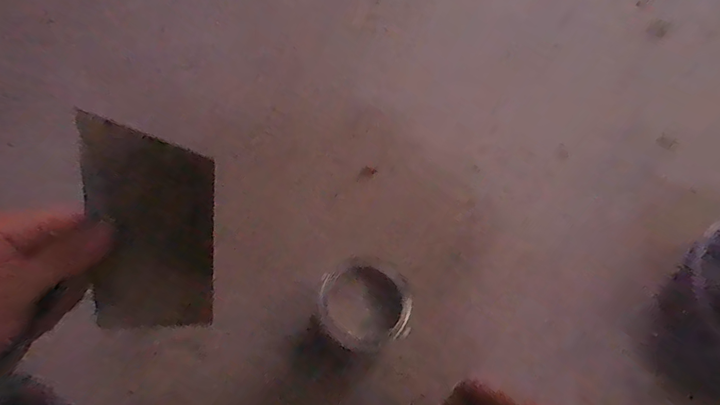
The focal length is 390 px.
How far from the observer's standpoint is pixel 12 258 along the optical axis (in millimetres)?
217

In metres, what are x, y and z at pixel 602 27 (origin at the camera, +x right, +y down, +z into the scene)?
(0.750, -0.542, 1.229)

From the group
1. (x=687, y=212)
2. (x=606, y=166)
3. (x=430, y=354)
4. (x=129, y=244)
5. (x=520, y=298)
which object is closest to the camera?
(x=129, y=244)

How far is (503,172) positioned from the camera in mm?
999

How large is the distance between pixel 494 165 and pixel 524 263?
0.262m

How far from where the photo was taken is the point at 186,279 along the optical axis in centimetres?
26.7

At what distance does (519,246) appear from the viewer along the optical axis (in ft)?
2.946

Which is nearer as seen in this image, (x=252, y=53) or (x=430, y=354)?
(x=430, y=354)

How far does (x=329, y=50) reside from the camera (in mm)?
1146

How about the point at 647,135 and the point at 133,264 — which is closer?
the point at 133,264

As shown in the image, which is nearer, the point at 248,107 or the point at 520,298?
the point at 520,298

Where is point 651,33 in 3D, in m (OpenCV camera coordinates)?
(0.904, -0.523, 1.232)

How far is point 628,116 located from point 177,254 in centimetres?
118.2

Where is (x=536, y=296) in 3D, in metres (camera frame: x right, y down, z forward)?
(0.385, 0.205, 0.860)

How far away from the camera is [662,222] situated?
96.0 centimetres

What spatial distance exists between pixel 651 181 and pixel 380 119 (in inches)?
27.24

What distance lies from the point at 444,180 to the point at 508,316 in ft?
1.096

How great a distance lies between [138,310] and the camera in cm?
26.4

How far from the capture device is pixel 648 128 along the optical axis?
1.021 meters

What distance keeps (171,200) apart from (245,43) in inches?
38.24

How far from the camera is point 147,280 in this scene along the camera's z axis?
0.258m

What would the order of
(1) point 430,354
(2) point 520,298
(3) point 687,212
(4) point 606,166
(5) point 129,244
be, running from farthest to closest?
(4) point 606,166, (3) point 687,212, (2) point 520,298, (1) point 430,354, (5) point 129,244

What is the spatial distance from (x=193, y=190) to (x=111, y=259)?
0.068 meters
